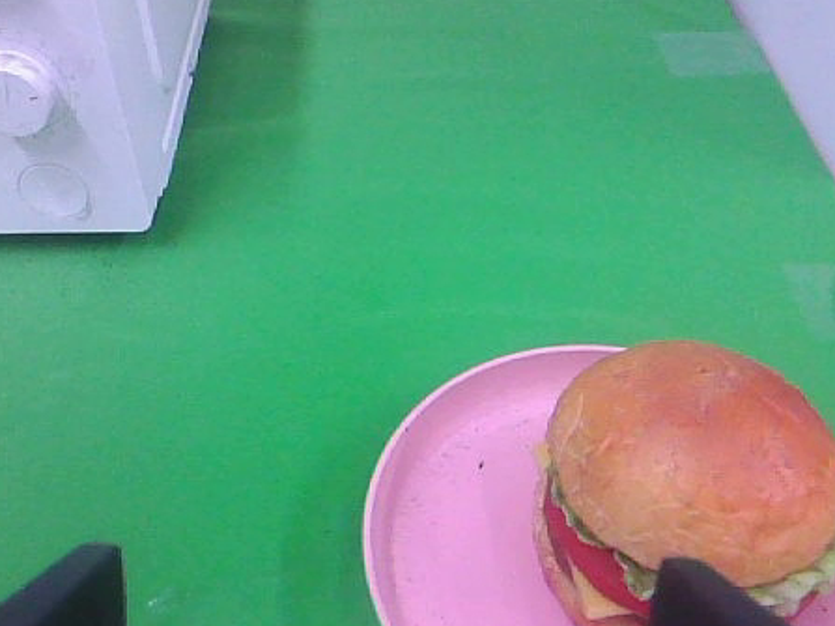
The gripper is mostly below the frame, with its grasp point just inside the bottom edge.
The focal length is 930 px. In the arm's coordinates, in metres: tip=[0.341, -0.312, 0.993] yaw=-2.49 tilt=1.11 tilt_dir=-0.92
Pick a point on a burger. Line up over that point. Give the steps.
Burger: at (695, 492)
Spot straight below the gripper: below the picture
Error right in the picture ≈ 0.098 m
Error up in the picture ≈ 0.112 m
Picture right, in the arm's axes = (cos(yaw), sin(yaw)) = (cos(-2.49), sin(-2.49)) = (-0.795, -0.606)
Picture up, in the arm's axes = (-sin(yaw), cos(yaw)) = (0.606, -0.795)
Move = error right · picture right + error up · picture up = 0.098 · (-0.795, -0.606) + 0.112 · (0.606, -0.795) = (-0.010, -0.148) m
New position = tip + move = (0.341, -0.312) + (-0.010, -0.148) = (0.331, -0.460) m
Length of the move = √((-0.010)² + (-0.148)²) = 0.148 m
Lined up before the move (within 0.02 m)? 0.148 ≥ 0.02, so no
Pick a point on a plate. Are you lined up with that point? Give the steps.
Plate: at (452, 597)
Spot straight below the gripper: below the picture
Error right in the picture ≈ 0.028 m
Error up in the picture ≈ 0.134 m
Picture right, in the arm's axes = (cos(yaw), sin(yaw)) = (cos(-2.49), sin(-2.49)) = (-0.795, -0.606)
Picture up, in the arm's axes = (-sin(yaw), cos(yaw)) = (0.606, -0.795)
Move = error right · picture right + error up · picture up = 0.028 · (-0.795, -0.606) + 0.134 · (0.606, -0.795) = (0.059, -0.123) m
New position = tip + move = (0.341, -0.312) + (0.059, -0.123) = (0.400, -0.435) m
Length of the move = √(0.059² + (-0.123)²) = 0.136 m
Lined up (within 0.02 m)? 0.136 ≥ 0.02, so no
